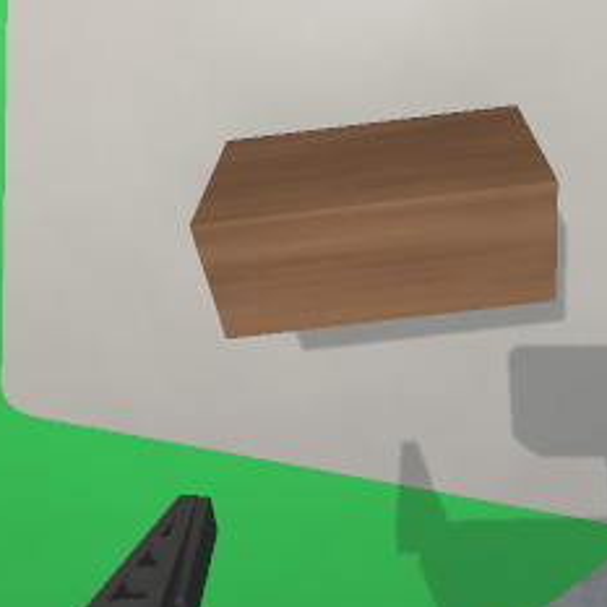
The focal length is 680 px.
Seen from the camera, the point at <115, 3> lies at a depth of 22.2 cm.
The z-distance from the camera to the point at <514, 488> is 34.0 cm.
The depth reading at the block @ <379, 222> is 18.9 cm.
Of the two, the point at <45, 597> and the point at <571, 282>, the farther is the point at <45, 597>.
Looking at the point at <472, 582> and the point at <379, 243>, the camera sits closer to the point at <379, 243>.
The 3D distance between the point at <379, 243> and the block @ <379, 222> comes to 0.7 cm.
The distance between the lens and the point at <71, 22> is 22.7 cm.
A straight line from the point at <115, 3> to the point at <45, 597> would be 33.3 cm long.
